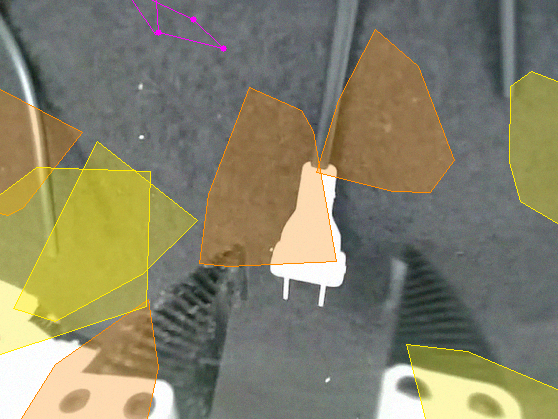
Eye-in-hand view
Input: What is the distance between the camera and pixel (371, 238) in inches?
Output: About 5 in.
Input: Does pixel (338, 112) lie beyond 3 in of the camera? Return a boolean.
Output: True
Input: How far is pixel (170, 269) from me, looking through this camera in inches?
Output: About 6 in.
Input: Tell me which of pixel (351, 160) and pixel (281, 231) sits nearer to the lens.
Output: Pixel (351, 160).
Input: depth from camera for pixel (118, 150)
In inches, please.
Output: About 5 in.
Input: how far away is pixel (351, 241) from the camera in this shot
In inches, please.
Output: About 5 in.
